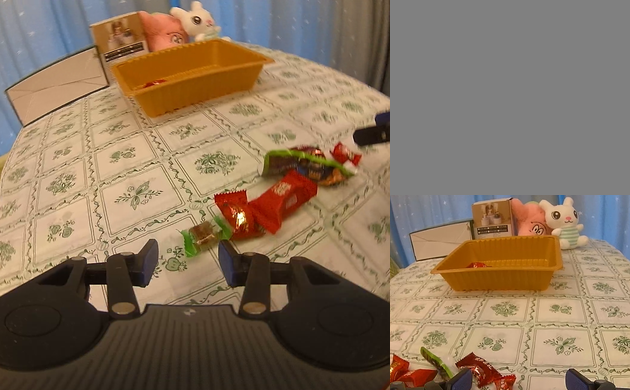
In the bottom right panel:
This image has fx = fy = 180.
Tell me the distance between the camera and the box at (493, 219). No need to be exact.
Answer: 0.62 m
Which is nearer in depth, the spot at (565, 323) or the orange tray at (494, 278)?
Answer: The spot at (565, 323)
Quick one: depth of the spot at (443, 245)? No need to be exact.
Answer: 0.68 m
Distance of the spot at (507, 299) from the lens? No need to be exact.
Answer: 0.37 m
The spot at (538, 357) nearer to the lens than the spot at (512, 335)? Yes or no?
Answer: Yes
